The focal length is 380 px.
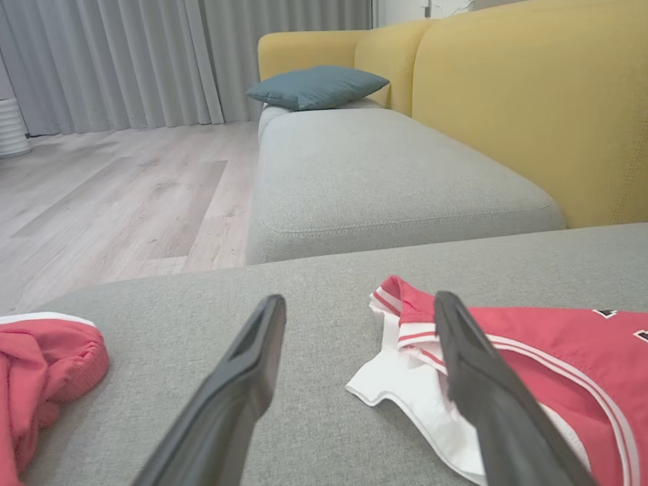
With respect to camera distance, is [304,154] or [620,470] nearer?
[620,470]

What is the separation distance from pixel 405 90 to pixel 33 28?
3233 mm

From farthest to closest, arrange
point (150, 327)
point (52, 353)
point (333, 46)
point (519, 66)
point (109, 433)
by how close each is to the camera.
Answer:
point (333, 46), point (519, 66), point (150, 327), point (52, 353), point (109, 433)

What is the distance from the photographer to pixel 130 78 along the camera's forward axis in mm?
3411

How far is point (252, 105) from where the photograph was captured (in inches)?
141.29

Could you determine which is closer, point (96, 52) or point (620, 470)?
point (620, 470)

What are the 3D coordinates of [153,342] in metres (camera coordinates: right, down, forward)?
(-0.140, 0.083, 0.317)

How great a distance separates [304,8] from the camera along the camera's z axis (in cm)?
333.9

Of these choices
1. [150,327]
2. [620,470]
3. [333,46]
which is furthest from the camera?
[333,46]

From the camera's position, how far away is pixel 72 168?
240.4cm

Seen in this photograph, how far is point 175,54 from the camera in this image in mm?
3365

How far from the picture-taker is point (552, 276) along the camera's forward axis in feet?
1.127

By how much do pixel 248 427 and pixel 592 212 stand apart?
0.752 m

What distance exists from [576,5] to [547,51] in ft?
0.284

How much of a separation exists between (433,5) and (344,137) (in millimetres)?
1505

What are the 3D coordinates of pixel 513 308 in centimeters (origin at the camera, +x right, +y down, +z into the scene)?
(14.6, 5.0, 27.6)

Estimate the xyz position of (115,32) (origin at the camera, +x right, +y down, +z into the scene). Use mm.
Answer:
(-1674, -1698, 3260)

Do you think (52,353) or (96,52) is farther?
(96,52)

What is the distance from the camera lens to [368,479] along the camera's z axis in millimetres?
191

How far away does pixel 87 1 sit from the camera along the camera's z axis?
3.157 m

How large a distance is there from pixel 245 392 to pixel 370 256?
36.3 cm

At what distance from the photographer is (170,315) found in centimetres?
35.3

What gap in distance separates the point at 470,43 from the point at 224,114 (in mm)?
2950
